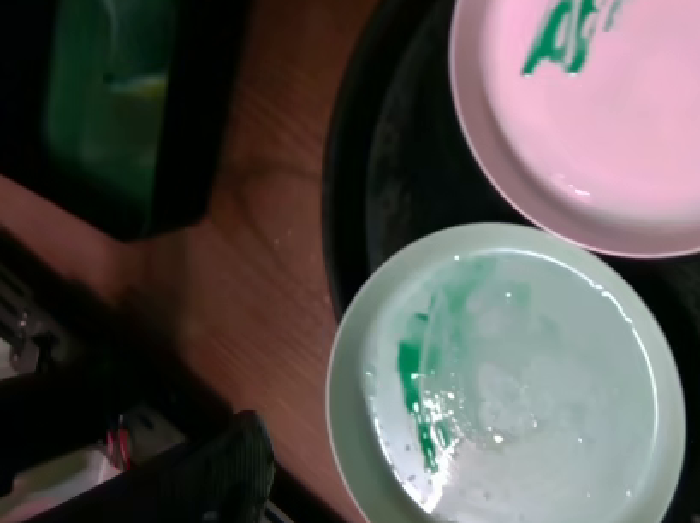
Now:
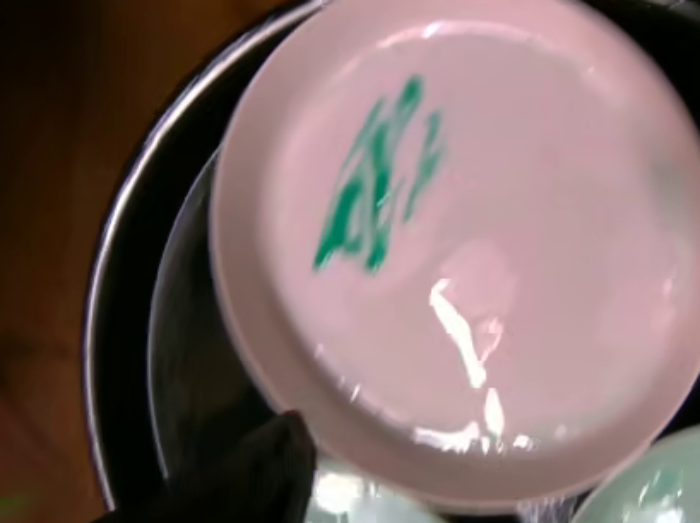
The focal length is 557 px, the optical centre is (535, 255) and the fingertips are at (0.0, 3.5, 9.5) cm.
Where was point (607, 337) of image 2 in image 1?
out of view
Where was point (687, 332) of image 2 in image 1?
out of view
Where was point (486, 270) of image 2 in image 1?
[670, 64]
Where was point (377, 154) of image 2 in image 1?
out of view
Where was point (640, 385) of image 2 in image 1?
out of view
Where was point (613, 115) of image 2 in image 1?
out of view
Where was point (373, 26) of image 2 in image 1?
out of view
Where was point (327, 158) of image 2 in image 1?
out of view
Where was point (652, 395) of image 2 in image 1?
out of view
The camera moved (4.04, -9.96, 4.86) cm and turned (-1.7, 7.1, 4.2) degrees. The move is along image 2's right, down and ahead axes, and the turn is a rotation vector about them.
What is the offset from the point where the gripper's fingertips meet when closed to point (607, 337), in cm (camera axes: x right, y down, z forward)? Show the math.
In image 1: out of view, so can't triangulate
Depth ≈ 18.9 cm
Right of the camera = (x - centre x) × depth / focal length = (607 - 535) × 18.9 / 557 = 2.4 cm
Down from the camera = (y - centre y) × depth / focal length = (337 - 255) × 18.9 / 557 = 2.8 cm
Offset = (right, down, depth) - fingertips = (2.4, 2.8, 18.9) - (0.0, 3.5, 9.5) = (2.4, -0.7, 9.4) cm
Between the fingers? no
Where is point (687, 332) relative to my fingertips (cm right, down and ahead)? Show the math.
In image 1: out of view, so can't triangulate
Depth ≈ 17.5 cm
Right of the camera = (x - centre x) × depth / focal length = (687 - 535) × 17.5 / 557 = 4.8 cm
Down from the camera = (y - centre y) × depth / focal length = (332 - 255) × 17.5 / 557 = 2.4 cm
Offset = (right, down, depth) - fingertips = (4.8, 2.4, 17.5) - (0.0, 3.5, 9.5) = (4.8, -1.1, 8.0) cm
Between the fingers? no
